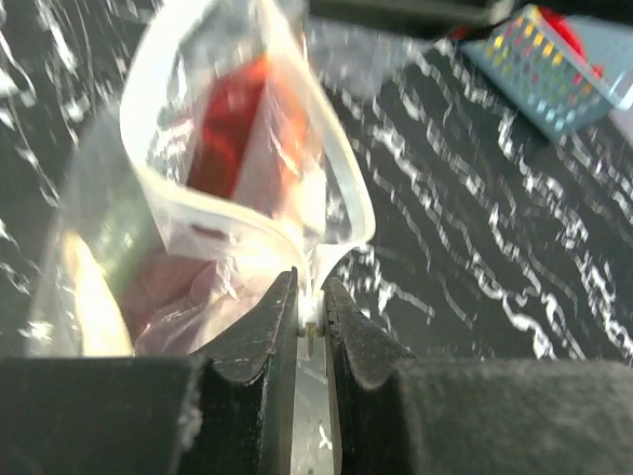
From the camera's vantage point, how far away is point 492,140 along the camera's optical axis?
0.467 m

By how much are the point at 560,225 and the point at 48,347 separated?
18.79 inches

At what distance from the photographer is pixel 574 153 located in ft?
1.706

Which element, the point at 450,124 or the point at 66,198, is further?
the point at 450,124

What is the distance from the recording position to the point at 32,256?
0.831 ft

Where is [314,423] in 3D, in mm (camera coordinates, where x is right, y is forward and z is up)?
(-1, 279, -123)

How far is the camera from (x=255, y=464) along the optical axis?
2.62 inches

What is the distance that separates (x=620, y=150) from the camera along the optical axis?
1.864 ft

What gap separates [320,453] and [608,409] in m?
0.275

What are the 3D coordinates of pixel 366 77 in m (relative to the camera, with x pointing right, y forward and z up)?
(0.051, 0.427, 0.163)

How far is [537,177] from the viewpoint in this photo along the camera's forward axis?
0.473 meters

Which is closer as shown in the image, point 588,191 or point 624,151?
point 588,191

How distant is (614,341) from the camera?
1.377 ft

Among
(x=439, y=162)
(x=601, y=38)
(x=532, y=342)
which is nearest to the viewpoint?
(x=532, y=342)

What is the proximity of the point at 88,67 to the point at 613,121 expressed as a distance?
0.656m

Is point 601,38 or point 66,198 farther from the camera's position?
point 601,38

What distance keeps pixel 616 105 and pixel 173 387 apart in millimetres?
538

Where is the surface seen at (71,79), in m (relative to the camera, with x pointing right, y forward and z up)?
(-0.179, 0.305, 0.116)

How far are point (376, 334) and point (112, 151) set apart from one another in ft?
0.889

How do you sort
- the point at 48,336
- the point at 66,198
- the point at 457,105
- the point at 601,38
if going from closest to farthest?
the point at 48,336
the point at 66,198
the point at 457,105
the point at 601,38

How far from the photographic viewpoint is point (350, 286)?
32.9cm

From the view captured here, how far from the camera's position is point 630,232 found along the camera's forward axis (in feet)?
1.648

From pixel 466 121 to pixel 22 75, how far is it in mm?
408
